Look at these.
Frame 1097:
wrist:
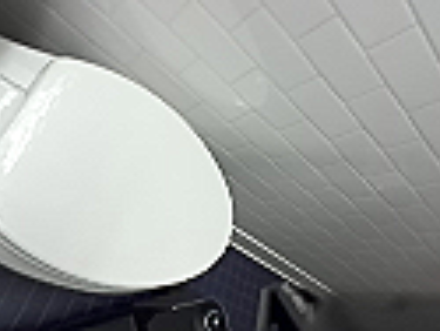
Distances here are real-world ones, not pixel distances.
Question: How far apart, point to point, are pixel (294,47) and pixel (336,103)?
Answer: 139 mm

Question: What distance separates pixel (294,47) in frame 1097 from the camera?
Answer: 497 mm

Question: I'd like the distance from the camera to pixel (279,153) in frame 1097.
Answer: 735 mm

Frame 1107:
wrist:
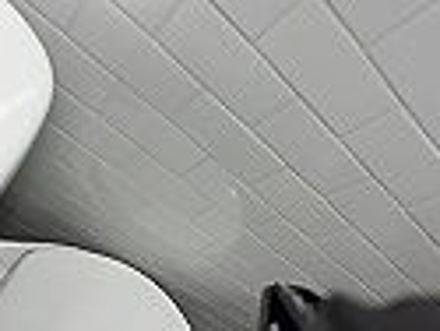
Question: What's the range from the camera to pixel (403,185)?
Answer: 370 mm

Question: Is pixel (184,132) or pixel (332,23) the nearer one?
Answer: pixel (332,23)

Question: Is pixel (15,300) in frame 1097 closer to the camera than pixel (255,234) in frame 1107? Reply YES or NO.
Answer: NO

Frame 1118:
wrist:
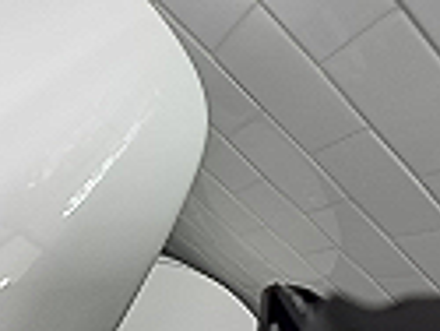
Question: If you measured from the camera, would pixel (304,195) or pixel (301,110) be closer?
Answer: pixel (301,110)

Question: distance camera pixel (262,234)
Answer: 482 mm

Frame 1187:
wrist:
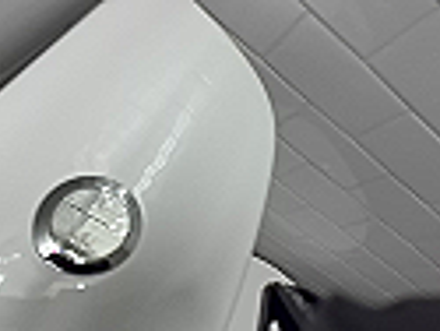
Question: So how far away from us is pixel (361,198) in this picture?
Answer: 449 mm

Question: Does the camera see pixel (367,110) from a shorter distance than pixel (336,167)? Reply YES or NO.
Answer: YES

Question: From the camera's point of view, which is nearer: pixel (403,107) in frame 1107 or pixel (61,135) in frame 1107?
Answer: pixel (403,107) in frame 1107

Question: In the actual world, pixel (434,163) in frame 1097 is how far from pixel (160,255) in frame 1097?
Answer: 563 mm

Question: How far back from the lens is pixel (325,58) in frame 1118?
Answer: 257 mm

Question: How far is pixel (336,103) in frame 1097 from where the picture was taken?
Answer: 568 mm

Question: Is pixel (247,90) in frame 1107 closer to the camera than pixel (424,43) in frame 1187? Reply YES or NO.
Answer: NO

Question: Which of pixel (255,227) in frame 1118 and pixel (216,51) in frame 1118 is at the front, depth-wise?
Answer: pixel (216,51) in frame 1118

